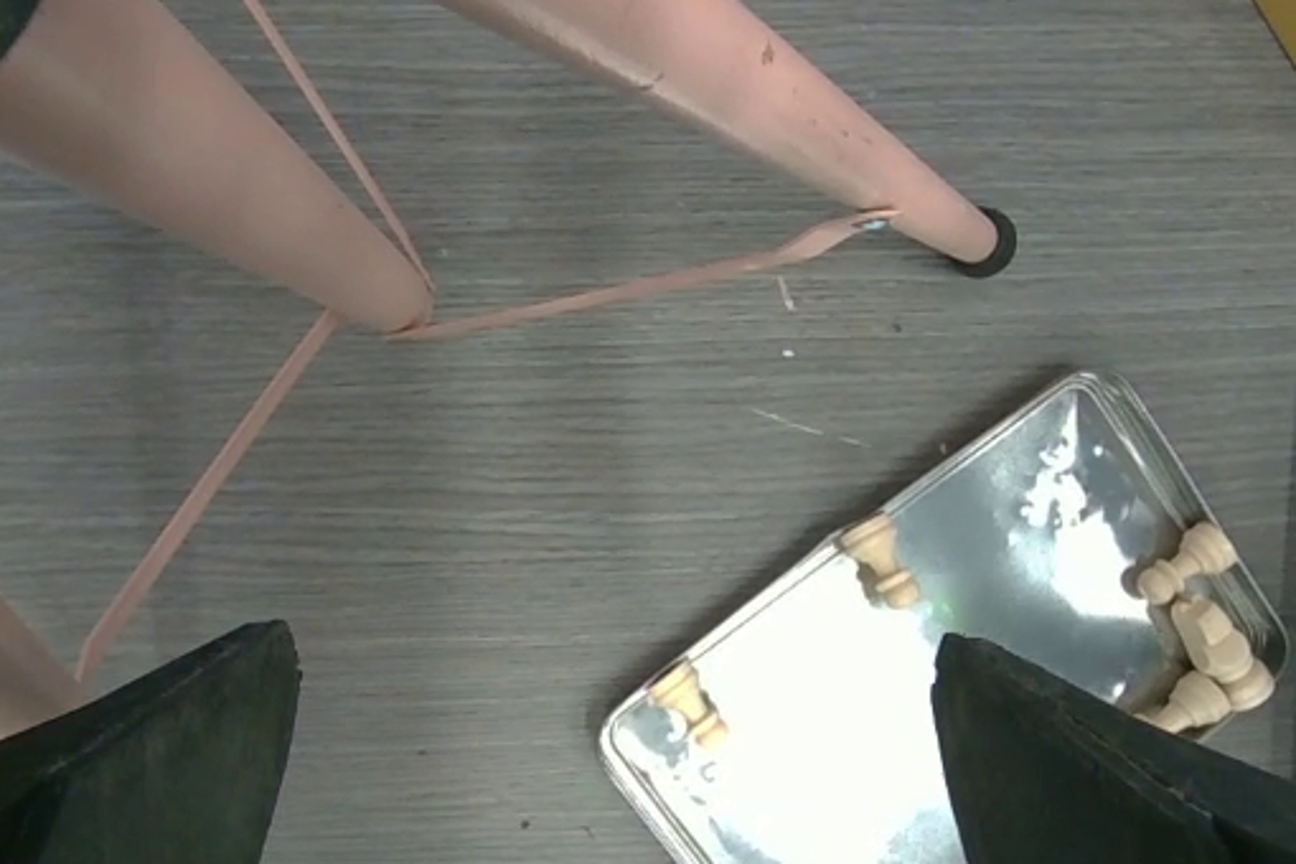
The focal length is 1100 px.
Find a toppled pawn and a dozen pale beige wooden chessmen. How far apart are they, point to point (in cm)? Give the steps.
Toppled pawn: at (1203, 557), depth ≈ 32.9 cm
Dozen pale beige wooden chessmen: at (872, 537), depth ≈ 32.1 cm
Gap across the image ≈ 10.2 cm
Depth gap = 32.9 - 32.1 = 0.8 cm
Total distance = √(gap across the image² + depth gap²) = √(10.2² + 0.8²) = 10.2 cm
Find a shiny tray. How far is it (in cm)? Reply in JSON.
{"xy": [799, 816], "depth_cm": 34.3}
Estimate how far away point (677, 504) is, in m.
0.33
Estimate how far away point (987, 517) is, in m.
0.34
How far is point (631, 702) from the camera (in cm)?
33.0
